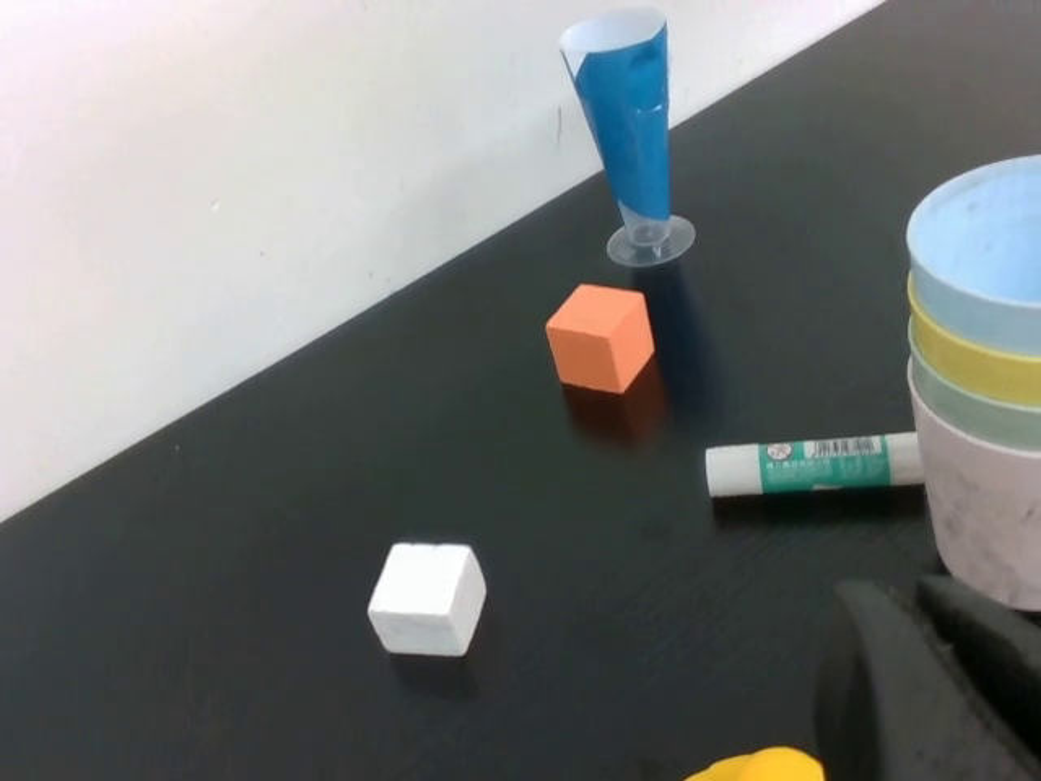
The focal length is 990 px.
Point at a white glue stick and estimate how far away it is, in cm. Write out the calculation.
Position in the image: (814, 466)
Edges: (811, 440), (815, 491)
Size in the image = sqrt((815 - 811)**2 + (491 - 440)**2) = 51 px
Real size ~ 2.0 cm
Distance from the camera = focal length * real size / size in the image = 990 * 2.0 / 51 = 38.8 cm
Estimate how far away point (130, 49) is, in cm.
49.0
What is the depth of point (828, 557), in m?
0.383
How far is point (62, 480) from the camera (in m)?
0.562
